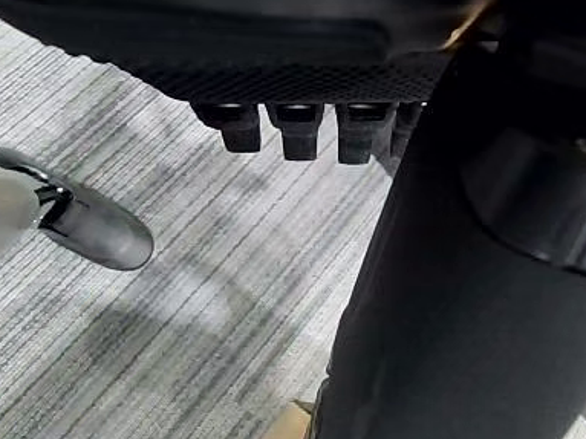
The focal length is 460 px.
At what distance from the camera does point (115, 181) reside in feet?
1.76

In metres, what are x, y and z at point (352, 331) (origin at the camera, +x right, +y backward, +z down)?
(0.010, -0.078, 0.019)

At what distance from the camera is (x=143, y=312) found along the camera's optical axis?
54.6 cm

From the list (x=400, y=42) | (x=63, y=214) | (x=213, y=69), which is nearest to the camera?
(x=400, y=42)

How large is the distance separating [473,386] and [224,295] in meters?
0.53

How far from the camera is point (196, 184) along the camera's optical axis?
1.851ft

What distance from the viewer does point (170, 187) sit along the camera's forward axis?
0.55m

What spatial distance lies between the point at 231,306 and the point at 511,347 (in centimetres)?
53.4

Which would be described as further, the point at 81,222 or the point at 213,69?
the point at 81,222

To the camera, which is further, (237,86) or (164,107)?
(164,107)

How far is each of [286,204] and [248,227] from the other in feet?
0.19

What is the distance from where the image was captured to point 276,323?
59.8cm

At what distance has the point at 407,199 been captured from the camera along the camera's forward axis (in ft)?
0.21

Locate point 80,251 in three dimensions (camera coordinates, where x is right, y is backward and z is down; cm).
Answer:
(-22.7, -52.2, 3.4)

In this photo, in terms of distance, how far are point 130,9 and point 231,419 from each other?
0.59 meters

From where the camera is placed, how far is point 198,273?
22.25 inches

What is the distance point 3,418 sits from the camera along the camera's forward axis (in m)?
0.51

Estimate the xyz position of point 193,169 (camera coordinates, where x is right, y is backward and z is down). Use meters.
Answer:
(-0.118, -0.562, -0.060)

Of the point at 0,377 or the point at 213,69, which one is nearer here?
the point at 213,69

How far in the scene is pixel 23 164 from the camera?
1.672ft

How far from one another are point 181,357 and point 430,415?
0.53 m

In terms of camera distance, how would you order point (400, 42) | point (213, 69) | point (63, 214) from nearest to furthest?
1. point (400, 42)
2. point (213, 69)
3. point (63, 214)

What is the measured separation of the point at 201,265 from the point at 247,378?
151 millimetres
